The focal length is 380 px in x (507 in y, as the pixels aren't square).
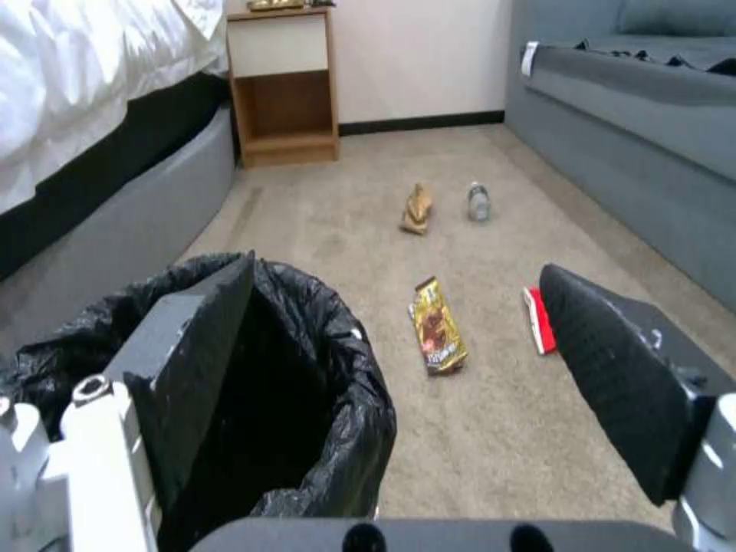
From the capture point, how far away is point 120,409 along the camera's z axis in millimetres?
74

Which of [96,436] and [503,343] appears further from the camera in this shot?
[503,343]

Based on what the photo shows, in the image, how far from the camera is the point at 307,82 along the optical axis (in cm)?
169.0

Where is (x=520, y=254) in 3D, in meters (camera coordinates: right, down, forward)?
(0.376, -0.038, 0.935)

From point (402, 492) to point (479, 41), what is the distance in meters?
1.69

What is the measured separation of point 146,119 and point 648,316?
1.09 meters

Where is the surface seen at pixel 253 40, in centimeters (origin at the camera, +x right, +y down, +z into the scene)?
(-43.7, -65.9, 138.4)

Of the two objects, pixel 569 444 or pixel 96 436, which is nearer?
pixel 96 436

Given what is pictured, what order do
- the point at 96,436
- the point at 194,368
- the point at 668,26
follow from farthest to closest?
1. the point at 668,26
2. the point at 194,368
3. the point at 96,436

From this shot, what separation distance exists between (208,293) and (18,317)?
0.72m

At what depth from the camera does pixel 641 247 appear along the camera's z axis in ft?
3.04

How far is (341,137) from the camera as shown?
1843 mm

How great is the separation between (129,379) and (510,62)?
1.95 m

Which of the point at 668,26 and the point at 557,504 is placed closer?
the point at 557,504

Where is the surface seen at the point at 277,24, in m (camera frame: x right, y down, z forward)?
(-0.342, -0.695, 1.370)

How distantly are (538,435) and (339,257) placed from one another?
0.57 m

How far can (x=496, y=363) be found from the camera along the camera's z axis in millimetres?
671

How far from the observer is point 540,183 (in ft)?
4.18

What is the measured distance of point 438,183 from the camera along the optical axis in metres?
1.31

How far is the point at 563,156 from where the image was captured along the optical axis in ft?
4.23

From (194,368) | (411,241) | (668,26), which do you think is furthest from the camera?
(668,26)

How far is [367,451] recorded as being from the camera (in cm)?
20.8

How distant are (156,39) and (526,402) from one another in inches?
40.63
